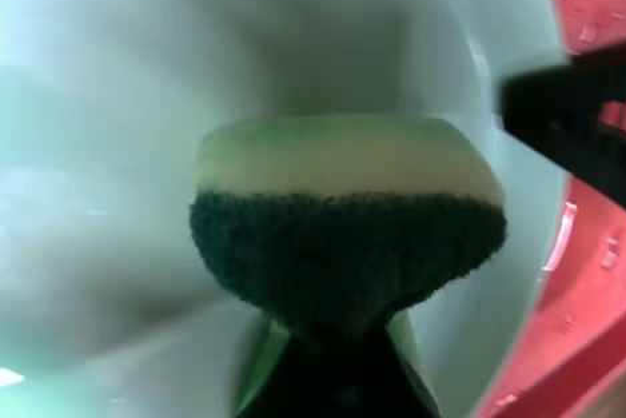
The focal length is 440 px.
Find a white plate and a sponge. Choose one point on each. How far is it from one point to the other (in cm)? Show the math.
White plate: at (106, 44), depth ≈ 7.3 cm
Sponge: at (349, 217), depth ≈ 6.7 cm
Difference across the image ≈ 5.0 cm
Depth difference = 7.3 − 6.7 = 0.6 cm
Distance = √(difference across the image² + depth difference²) = √(5.0² + 0.6²) = 5.0 cm
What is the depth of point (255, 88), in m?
0.09
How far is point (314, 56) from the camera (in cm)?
9.3
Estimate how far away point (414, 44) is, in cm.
10.5
